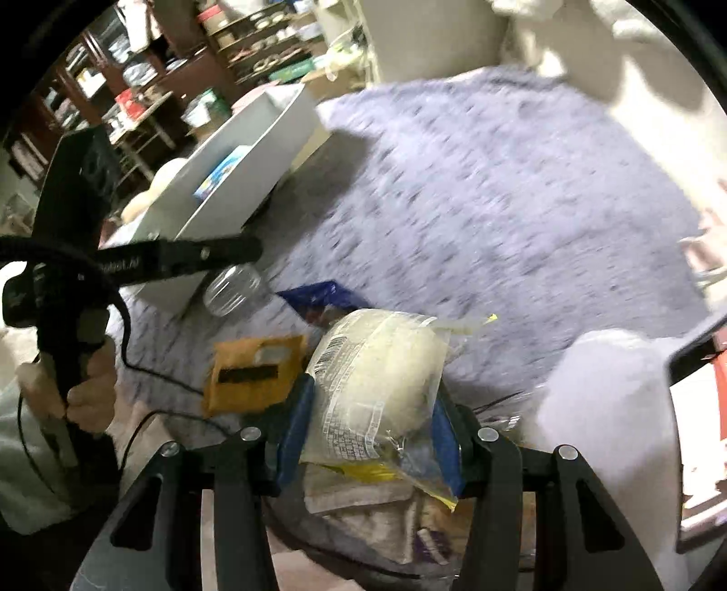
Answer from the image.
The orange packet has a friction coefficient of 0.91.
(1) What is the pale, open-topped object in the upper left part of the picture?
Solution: A white box
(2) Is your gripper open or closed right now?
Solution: It is partly open, with its jaws on either side of a package.
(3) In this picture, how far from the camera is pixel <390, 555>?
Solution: 142 mm
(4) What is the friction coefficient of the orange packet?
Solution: The orange packet's friction coefficient is 0.91.
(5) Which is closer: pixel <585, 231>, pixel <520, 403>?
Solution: pixel <520, 403>
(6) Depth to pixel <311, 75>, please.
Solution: 901 mm
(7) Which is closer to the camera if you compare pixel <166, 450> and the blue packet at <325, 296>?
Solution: pixel <166, 450>
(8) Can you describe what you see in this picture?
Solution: My black gripper has a clear plastic package of something pale between its jaws, above a grey-purple cloth with a white box, a clear container and some packets on it, while a hand holds another black device at the left.
